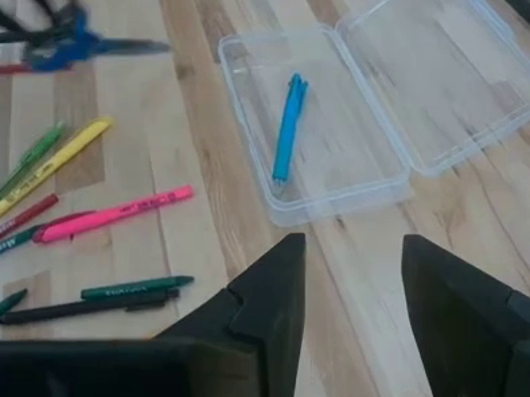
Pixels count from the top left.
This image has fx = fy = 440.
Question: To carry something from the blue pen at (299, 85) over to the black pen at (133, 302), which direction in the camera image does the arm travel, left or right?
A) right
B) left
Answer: B

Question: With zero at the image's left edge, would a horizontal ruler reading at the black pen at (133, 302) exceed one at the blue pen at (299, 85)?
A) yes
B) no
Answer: B

